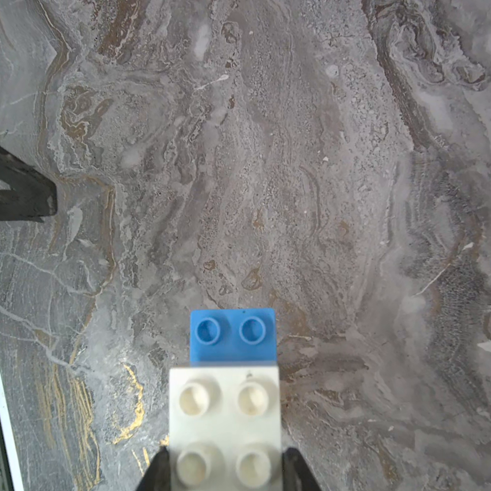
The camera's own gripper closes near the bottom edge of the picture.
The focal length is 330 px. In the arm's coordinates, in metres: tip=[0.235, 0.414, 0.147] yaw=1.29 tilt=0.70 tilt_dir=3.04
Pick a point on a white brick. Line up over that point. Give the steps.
White brick: pixel (225, 400)
Where the gripper would land: (231, 470)
Gap right in the image ≈ -0.001 m
Gap up in the image ≈ 0.019 m
Image right, in the arm's axes = (cos(yaw), sin(yaw)) = (cos(1.29), sin(1.29)) = (0.277, 0.961)
Image up, in the arm's axes = (-sin(yaw), cos(yaw)) = (-0.961, 0.277)
Move = gap right * image right + gap up * image up = -0.001 * (0.277, 0.961) + 0.019 * (-0.961, 0.277) = (-0.019, 0.004) m
New position = tip + move = (0.235, 0.414) + (-0.019, 0.004) = (0.216, 0.418) m
Distance to move = sqrt((-0.019)^2 + 0.004^2) = 0.019 m
Lined up before the move (within 0.02 m)? 0.019 < 0.02, so yes
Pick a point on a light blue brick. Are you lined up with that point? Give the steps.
Light blue brick: pixel (232, 333)
Where the gripper would land: (231, 470)
Gap right in the image ≈ -0.001 m
Gap up in the image ≈ 0.037 m
Image right, in the arm's axes = (cos(yaw), sin(yaw)) = (cos(1.29), sin(1.29)) = (0.277, 0.961)
Image up, in the arm's axes = (-sin(yaw), cos(yaw)) = (-0.961, 0.277)
Move = gap right * image right + gap up * image up = -0.001 * (0.277, 0.961) + 0.037 * (-0.961, 0.277) = (-0.036, 0.009) m
New position = tip + move = (0.235, 0.414) + (-0.036, 0.009) = (0.199, 0.423) m
Distance to move = sqrt((-0.036)^2 + 0.009^2) = 0.037 m
Lined up (within 0.02 m)? 0.037 >= 0.02, so no
